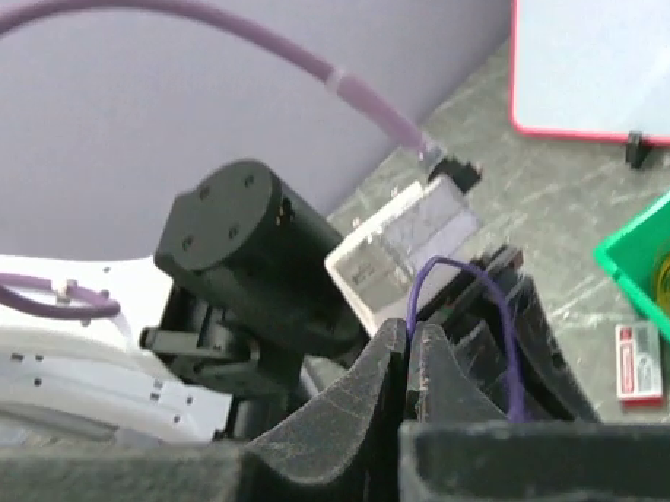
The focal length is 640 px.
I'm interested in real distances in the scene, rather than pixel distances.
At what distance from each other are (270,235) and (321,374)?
19.41 inches

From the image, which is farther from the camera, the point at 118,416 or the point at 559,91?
the point at 559,91

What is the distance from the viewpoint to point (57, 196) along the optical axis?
0.744m

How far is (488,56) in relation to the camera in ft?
2.809

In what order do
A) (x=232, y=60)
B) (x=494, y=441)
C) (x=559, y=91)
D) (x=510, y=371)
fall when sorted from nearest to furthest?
(x=494, y=441), (x=510, y=371), (x=559, y=91), (x=232, y=60)

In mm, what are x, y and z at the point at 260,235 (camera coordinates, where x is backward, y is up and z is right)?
(-271, 6, -29)

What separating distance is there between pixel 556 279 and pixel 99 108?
507 mm

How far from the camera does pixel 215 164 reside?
2.604ft

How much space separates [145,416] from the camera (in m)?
0.538

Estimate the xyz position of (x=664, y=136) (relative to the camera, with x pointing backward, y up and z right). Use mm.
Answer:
(-577, 113, 322)

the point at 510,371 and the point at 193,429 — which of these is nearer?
the point at 510,371

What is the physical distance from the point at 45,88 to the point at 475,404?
69.0 cm

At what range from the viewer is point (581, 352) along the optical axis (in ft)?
1.826

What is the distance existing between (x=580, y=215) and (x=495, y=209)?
0.338ft

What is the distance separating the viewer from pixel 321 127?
0.823 meters

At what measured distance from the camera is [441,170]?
221 millimetres

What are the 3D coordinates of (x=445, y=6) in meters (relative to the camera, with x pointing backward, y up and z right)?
(-0.801, 0.313, 0.143)

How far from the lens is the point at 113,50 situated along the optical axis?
68.6 cm

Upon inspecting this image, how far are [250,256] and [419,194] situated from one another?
0.090m

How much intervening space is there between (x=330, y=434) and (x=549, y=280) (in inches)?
22.75

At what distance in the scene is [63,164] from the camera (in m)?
0.727

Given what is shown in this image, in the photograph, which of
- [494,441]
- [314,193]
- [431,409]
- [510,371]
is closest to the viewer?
[494,441]

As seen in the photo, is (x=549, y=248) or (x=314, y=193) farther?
(x=314, y=193)
